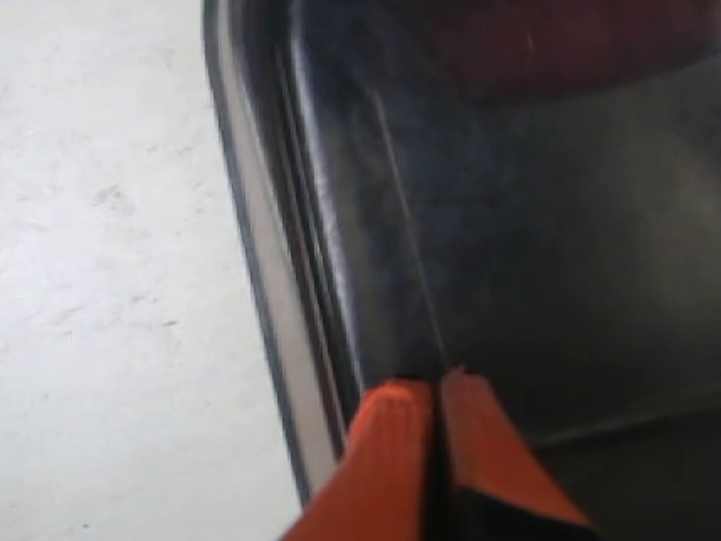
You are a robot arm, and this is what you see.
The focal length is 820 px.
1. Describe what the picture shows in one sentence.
A gripper's two fingers reach over the edge of a dark, shiny tray on a scuffed pale surface, with a dark red object in the tray near the top.
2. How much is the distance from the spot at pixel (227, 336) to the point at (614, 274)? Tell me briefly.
Roughly 3.6in in a straight line.
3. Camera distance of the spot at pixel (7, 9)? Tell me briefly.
It's 7.6in away.
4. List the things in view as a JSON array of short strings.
["dark tray", "orange gripper fingers", "white surface", "dark red object"]
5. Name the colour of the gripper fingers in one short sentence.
The gripper fingers are orange.
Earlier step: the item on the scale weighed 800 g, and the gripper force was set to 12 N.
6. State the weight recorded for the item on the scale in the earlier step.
800 g
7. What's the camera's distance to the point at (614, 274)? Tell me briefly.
7.4in, roughly.
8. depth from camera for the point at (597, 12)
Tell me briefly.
The point at (597, 12) sits about 6.7in away.
